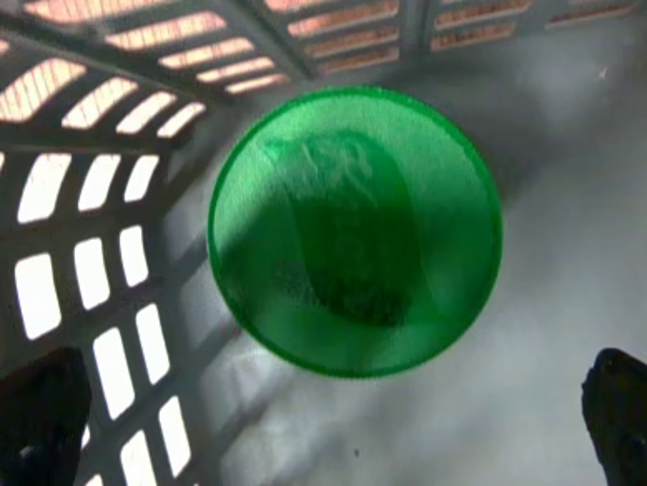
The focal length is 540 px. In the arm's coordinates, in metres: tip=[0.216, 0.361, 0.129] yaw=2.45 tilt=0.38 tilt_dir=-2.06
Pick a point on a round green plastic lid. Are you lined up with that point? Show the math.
Round green plastic lid: pixel (355, 208)
Spot straight below the gripper: (336, 325)
Offset right in the picture ≈ 0.004 m
Offset up in the picture ≈ 0.027 m
Picture right, in the arm's axes = (cos(yaw), sin(yaw)) = (cos(2.45), sin(2.45)) = (-0.770, 0.638)
Picture up, in the arm's axes = (-sin(yaw), cos(yaw)) = (-0.638, -0.770)
Move = offset right × picture right + offset up × picture up = 0.004 × (-0.770, 0.638) + 0.027 × (-0.638, -0.770) = (-0.020, -0.018) m
Target = tip + move = (0.216, 0.361) + (-0.020, -0.018) = (0.196, 0.343) m
Length of the move = √((-0.020)² + (-0.018)²) = 0.027 m
Lined up (within 0.02 m)? 0.027 ≥ 0.02, so no
